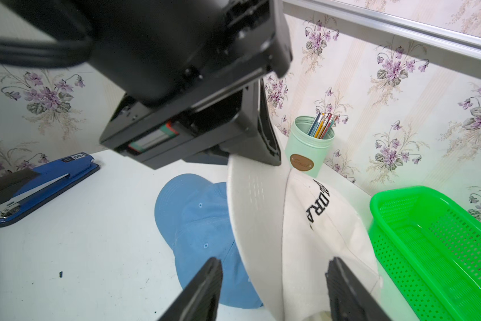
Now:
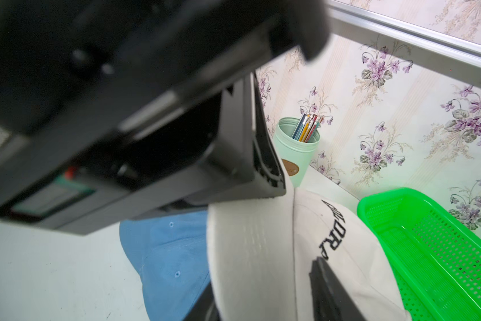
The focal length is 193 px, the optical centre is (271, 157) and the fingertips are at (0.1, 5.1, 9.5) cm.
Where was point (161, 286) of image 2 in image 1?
[191, 255]
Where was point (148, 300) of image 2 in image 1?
[179, 268]
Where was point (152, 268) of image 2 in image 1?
[185, 241]
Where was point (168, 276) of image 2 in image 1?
[198, 247]
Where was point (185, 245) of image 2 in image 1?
[211, 222]
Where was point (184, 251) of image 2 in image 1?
[211, 227]
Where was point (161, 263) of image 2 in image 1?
[192, 237]
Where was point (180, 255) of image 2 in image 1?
[207, 230]
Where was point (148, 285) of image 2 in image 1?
[180, 255]
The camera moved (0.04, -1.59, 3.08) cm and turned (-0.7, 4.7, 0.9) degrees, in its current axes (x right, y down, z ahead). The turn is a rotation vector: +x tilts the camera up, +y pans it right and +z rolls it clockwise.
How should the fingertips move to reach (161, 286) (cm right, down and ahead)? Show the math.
Same point in image 1: (191, 255)
Lens distortion: small
With the camera's turn undone = (191, 255) rotated by (0.7, -4.7, -0.9) degrees = (174, 257)
Parallax in y = 257 - 286 = -29 px
Pixels from centre = 257 - 157 = 100 px
Depth = (focal length * move down - pixels from centre * move ahead) / parallax = (193 * (-1.59) - 100 * 3.08) / (-29) = (-306.87 - 308) / (-29) = -614.87 / (-29) = 21.2 cm
Right of the camera ~ -12.1 cm
Down from the camera ~ 13.2 cm
From the fingertips = (right, down, depth) - fingertips = (-12.1, 13.2, 21.2) - (0.1, 5.1, 9.5) = (-12.2, 8.1, 11.7) cm
Between the fingers? no
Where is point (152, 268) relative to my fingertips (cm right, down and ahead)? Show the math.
Same point in image 1: (185, 241)
Lens distortion: small
With the camera's turn undone = (185, 241) rotated by (0.7, -4.7, -0.9) degrees = (167, 243)
Parallax in y = 243 - 268 = -25 px
Pixels from centre = 243 - 157 = 86 px
Depth = (focal length * move down - pixels from centre * move ahead) / parallax = (193 * (-1.59) - 86 * 3.08) / (-25) = (-306.87 - 264.88) / (-25) = -571.75 / (-25) = 22.9 cm
Right of the camera ~ -14.1 cm
Down from the camera ~ 12.3 cm
From the fingertips = (right, down, depth) - fingertips = (-14.1, 12.3, 22.9) - (0.1, 5.1, 9.5) = (-14.2, 7.2, 13.4) cm
Between the fingers? no
